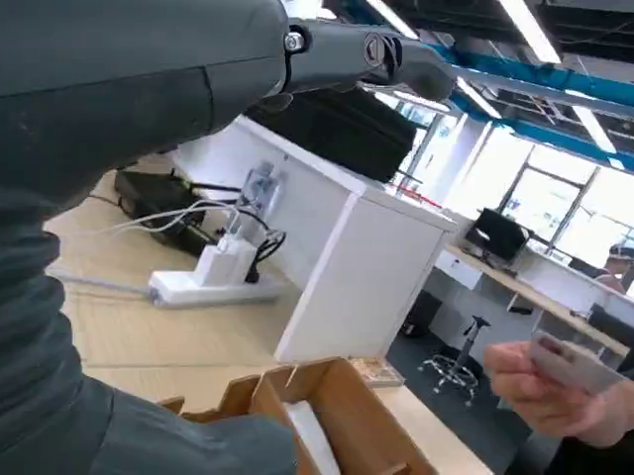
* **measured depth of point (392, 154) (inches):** 28.2
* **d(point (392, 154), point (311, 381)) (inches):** 19.0
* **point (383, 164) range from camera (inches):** 28.2
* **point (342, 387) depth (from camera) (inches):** 12.3
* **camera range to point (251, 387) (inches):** 12.1
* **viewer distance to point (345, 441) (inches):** 11.7
